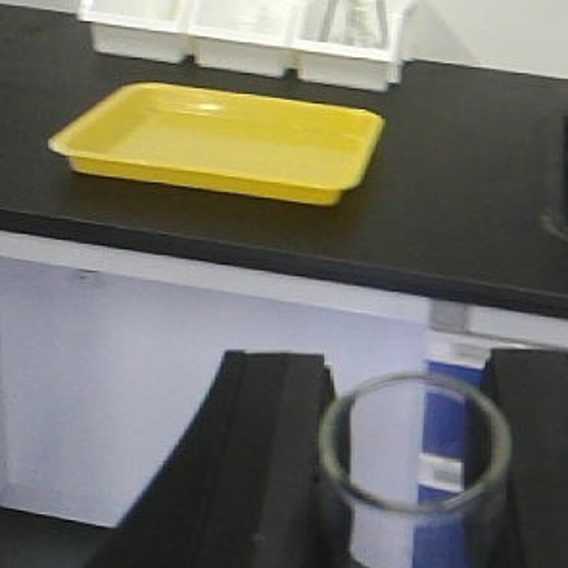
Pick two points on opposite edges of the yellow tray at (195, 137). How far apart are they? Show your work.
True span ≈ 33.9 cm
Endpoints: (73, 121), (367, 161)
Span in the image = √((367 - 73)² + (161 - 121)²) = 297 px
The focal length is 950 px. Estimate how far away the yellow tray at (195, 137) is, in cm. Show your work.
Depth = focal length × true span / span in the image = 950 × 33.9 / 297 = 108.4 cm
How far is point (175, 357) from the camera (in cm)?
140.3
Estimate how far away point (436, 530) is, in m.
0.09
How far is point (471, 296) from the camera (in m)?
0.89
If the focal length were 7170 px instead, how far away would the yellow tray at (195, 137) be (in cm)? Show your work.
Depth = focal length × true span / span in the image = 7170 × 33.9 / 297 = 818.4 cm
